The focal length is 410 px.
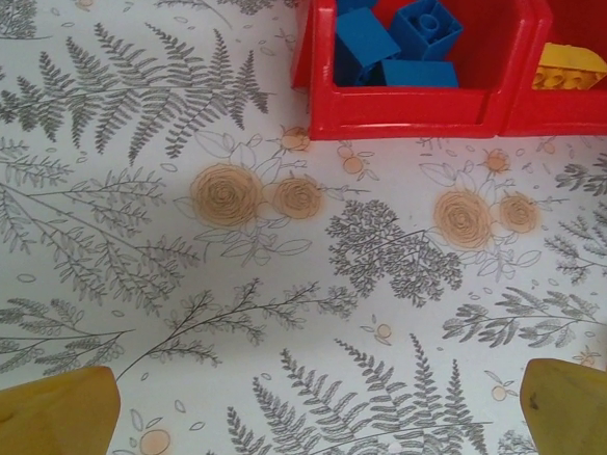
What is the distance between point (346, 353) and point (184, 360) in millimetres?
83

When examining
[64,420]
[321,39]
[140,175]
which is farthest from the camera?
[140,175]

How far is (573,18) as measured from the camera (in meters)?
0.316

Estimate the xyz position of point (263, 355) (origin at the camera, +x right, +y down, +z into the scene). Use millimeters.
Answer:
(-20, 66, 206)

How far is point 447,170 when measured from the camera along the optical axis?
0.266 meters

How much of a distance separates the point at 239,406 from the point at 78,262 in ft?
0.359

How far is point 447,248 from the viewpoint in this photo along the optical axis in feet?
0.807

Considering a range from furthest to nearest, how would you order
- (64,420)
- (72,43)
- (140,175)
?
(72,43) > (140,175) > (64,420)

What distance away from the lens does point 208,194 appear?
0.231m

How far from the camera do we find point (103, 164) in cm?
22.7

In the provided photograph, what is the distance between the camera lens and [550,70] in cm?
27.8

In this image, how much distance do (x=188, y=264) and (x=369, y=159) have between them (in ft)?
0.420

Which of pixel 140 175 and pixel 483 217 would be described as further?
pixel 483 217

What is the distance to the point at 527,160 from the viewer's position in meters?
0.282

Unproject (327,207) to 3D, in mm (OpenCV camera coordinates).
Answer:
(15, -12, 242)

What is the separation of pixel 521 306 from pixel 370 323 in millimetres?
97

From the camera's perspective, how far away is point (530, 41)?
21.9cm

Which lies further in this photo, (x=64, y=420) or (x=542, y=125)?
(x=542, y=125)

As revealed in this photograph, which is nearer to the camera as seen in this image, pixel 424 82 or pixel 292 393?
pixel 292 393

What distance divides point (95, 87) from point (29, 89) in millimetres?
35

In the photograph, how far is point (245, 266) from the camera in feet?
0.725

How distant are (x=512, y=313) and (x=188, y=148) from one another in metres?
0.217

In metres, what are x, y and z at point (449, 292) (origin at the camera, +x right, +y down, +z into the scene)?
(0.086, 0.038, 0.236)
